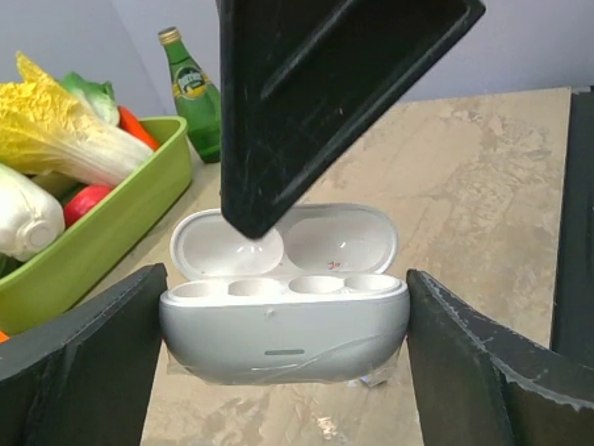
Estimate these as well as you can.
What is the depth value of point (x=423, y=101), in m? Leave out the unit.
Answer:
0.683
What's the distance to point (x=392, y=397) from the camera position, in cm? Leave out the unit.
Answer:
34.1
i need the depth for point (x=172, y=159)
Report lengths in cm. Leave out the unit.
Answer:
64.1
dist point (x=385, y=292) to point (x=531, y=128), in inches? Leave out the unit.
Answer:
19.5
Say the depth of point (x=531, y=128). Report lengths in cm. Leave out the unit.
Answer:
54.9
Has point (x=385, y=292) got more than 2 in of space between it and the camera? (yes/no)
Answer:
Yes.
